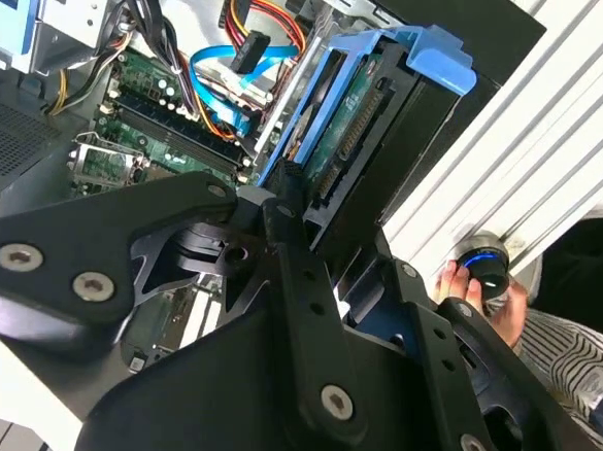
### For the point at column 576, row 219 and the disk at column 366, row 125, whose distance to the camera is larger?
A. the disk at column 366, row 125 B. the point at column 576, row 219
B

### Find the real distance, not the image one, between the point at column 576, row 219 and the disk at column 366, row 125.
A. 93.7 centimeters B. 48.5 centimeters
B

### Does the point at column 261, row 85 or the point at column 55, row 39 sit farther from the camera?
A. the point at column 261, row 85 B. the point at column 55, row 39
A

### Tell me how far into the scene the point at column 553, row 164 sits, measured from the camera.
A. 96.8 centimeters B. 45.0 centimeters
B

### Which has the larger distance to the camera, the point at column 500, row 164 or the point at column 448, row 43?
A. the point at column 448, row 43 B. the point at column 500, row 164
B

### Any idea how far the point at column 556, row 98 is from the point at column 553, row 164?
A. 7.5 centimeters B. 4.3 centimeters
A

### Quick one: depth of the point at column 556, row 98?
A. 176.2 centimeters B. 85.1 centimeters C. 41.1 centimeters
C

